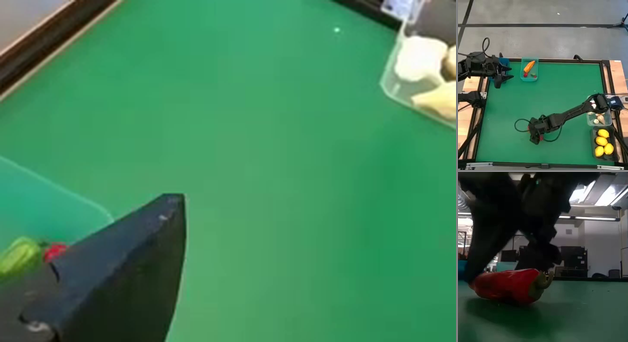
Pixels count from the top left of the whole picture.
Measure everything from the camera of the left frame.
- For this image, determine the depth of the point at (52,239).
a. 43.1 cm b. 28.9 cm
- a.
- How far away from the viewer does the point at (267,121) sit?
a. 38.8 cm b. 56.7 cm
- b.
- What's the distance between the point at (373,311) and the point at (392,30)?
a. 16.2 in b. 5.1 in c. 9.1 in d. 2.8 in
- a.
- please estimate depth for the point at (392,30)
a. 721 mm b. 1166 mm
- a.
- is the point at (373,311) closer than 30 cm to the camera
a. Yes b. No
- b.
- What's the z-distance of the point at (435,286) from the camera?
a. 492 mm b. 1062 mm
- a.
